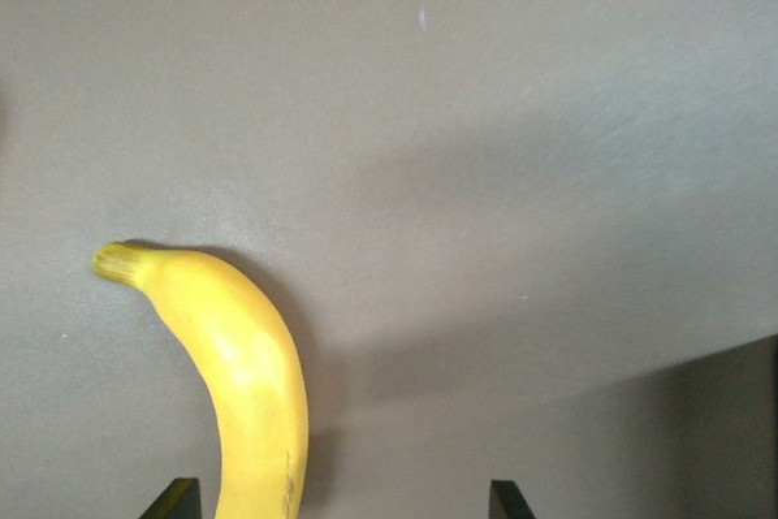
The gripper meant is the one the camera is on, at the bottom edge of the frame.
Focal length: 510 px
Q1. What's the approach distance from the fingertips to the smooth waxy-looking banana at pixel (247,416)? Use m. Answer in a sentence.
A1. The forward offset of the smooth waxy-looking banana at pixel (247,416) from the gripper's fingertips along the gripper's pointing direction is 0.038 m.

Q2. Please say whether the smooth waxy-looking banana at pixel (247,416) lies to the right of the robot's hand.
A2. no

